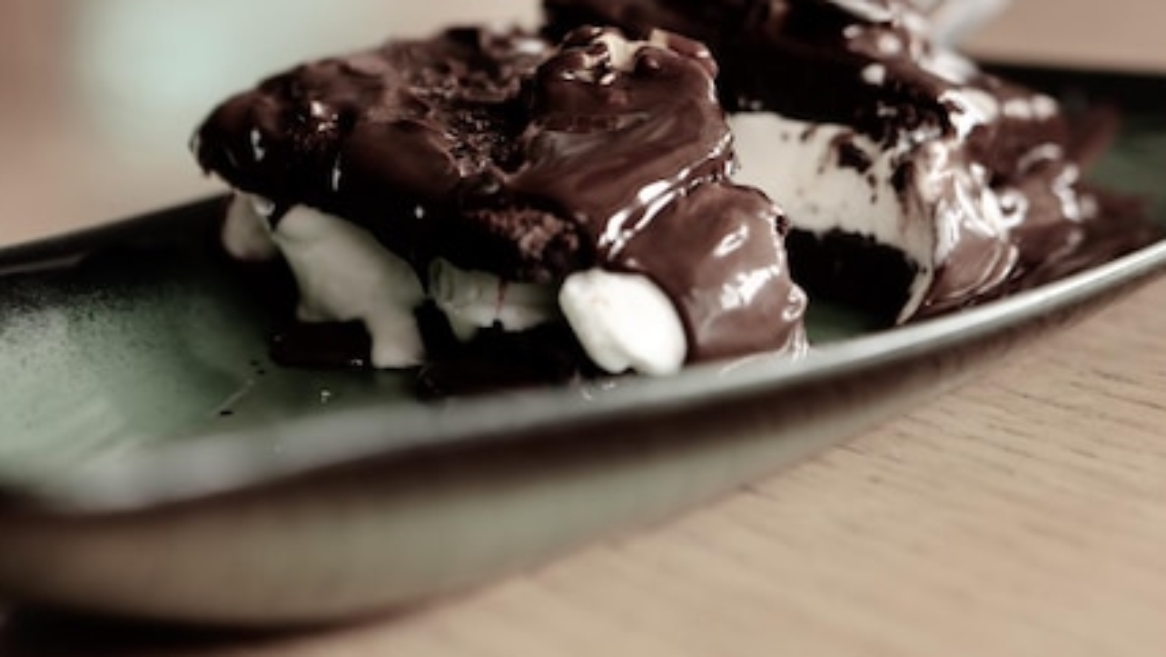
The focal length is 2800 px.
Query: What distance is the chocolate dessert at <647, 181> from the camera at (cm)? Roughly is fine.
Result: 38
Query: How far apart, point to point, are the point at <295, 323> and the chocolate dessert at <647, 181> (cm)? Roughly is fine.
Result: 7
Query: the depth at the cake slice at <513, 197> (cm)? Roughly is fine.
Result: 37
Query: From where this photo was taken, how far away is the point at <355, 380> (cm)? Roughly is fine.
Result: 40
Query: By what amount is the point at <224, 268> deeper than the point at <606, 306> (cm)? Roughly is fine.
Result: 7
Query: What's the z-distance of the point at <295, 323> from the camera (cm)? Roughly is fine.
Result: 42
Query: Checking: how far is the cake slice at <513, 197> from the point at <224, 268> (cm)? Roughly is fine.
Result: 8
